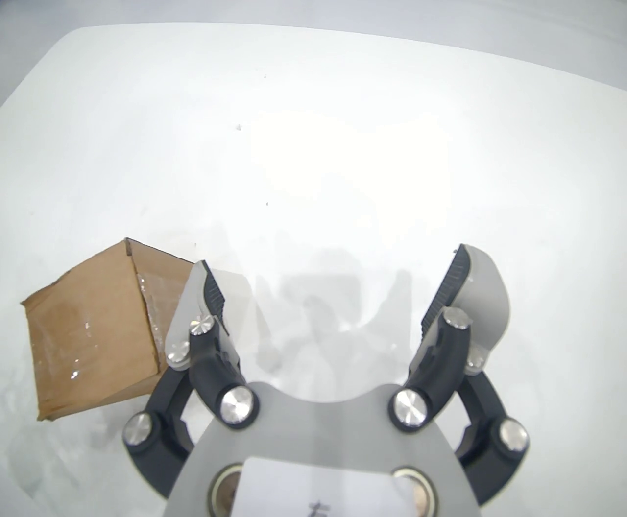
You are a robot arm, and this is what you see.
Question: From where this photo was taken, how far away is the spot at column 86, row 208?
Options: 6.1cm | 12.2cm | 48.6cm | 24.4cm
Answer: 24.4cm

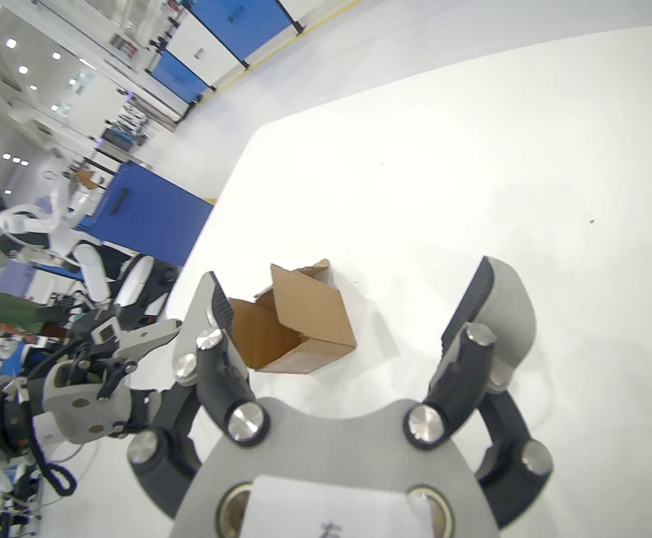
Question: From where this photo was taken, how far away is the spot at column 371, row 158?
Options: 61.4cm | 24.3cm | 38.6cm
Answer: 38.6cm

